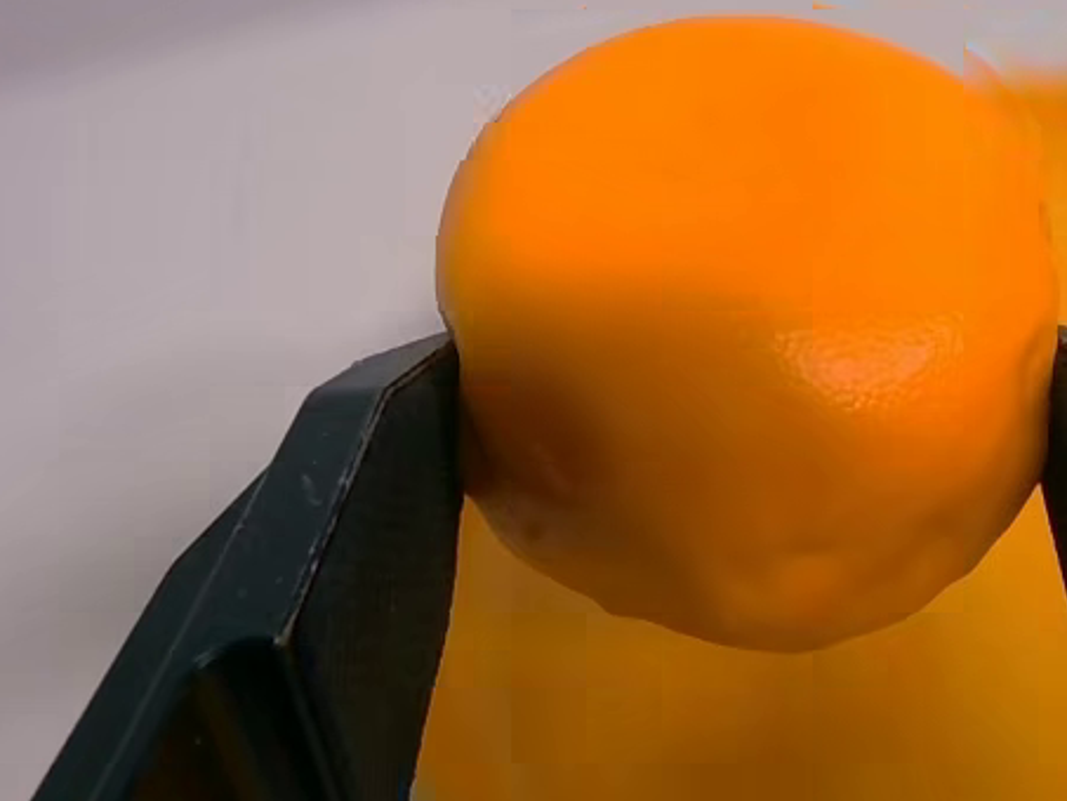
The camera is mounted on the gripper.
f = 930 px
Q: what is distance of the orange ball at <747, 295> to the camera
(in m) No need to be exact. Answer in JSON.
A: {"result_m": 0.08}
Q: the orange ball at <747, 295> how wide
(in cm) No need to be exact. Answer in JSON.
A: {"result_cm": 6}
